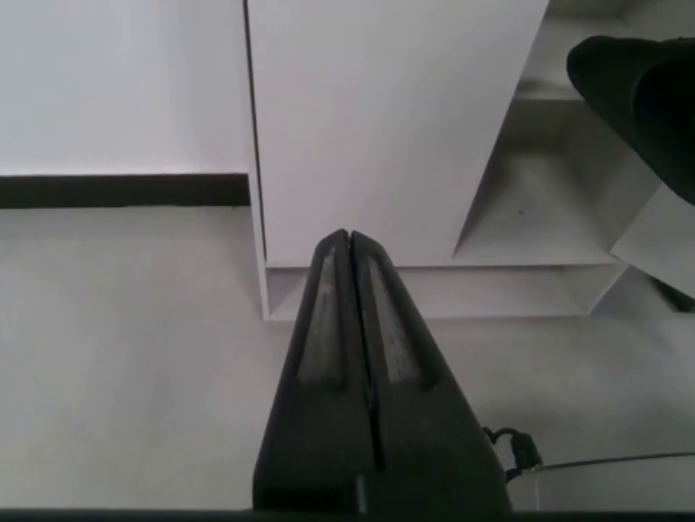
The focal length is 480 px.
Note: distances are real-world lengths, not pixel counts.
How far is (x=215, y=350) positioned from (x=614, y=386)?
1.473ft

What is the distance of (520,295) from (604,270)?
3.69 inches

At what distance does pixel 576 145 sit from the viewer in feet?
1.994

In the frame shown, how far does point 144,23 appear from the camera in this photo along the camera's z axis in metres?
0.475

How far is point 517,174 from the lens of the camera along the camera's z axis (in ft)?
1.990

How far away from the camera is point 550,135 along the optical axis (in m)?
0.641

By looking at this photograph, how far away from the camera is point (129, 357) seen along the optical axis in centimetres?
49.8

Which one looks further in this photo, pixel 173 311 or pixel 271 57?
pixel 173 311

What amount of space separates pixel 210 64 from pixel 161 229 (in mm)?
219

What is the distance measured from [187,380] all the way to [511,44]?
42.9cm

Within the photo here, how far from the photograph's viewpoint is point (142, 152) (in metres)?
0.583

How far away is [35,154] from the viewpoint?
572 millimetres

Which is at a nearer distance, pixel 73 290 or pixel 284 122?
pixel 284 122

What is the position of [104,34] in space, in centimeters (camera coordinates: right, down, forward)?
(-25.5, -23.9, 47.9)

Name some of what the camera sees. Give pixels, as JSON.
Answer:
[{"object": "black slippers", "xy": [688, 100]}]

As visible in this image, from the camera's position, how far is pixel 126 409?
0.464m

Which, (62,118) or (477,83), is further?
(62,118)

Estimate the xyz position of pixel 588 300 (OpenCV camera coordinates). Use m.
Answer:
(0.283, 0.047, 0.578)
